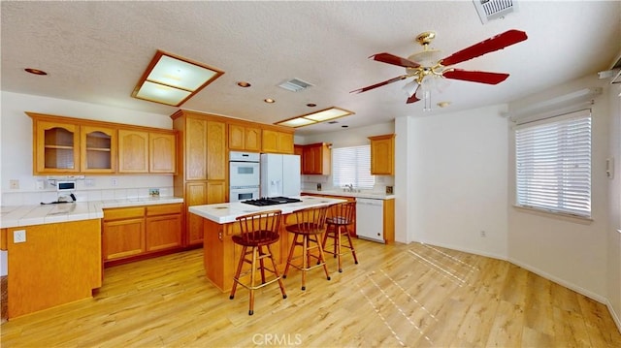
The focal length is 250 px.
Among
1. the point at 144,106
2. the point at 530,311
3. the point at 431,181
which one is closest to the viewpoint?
the point at 530,311

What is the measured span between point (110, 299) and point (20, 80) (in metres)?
2.58

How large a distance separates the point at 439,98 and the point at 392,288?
2.55 meters

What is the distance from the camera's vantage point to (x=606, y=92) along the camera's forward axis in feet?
8.09

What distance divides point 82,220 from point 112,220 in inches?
38.7

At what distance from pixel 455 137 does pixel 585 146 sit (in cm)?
159

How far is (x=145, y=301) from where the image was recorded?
246cm

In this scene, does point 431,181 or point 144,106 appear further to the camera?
point 431,181

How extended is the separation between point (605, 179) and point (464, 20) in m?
2.33

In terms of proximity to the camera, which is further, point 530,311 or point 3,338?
point 530,311

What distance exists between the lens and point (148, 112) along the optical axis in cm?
410

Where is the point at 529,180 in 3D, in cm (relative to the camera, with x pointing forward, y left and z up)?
(328, -290, -9)

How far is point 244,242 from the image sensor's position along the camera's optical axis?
2361 mm

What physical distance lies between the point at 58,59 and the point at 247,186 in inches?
114

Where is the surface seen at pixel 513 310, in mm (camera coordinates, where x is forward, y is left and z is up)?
(2326, -1916, -1290)

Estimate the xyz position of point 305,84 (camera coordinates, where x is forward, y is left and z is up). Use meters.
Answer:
(2.87, 0.06, 1.04)

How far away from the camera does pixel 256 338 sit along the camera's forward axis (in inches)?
76.2

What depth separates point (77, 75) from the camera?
257cm

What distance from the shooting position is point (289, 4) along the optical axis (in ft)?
5.00

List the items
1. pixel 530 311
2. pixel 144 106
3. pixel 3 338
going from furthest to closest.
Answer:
1. pixel 144 106
2. pixel 530 311
3. pixel 3 338

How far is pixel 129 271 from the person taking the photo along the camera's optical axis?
3.21 m

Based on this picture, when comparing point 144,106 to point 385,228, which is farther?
point 385,228

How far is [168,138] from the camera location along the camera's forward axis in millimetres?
4047
